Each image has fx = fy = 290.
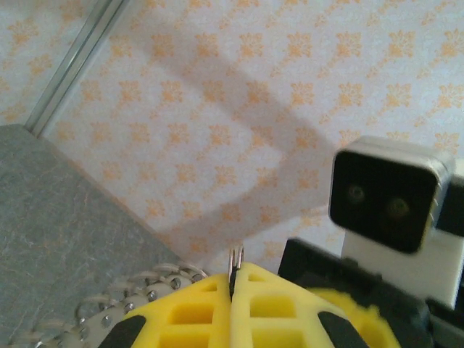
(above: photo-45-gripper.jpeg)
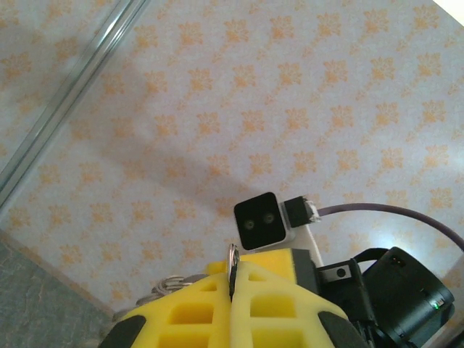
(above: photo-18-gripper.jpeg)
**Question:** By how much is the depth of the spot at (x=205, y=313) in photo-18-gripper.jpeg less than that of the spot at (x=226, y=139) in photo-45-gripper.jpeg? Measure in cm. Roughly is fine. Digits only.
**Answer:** 57

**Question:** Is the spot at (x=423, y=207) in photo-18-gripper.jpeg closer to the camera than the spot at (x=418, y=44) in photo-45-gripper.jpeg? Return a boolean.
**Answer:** false

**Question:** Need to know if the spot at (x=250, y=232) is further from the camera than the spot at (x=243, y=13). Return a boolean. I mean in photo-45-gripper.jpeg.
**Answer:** true

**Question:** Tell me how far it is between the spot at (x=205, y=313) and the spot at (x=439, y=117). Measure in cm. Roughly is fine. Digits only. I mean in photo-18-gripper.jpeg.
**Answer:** 71

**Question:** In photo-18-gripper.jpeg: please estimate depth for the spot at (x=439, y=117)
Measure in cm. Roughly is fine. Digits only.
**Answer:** 60

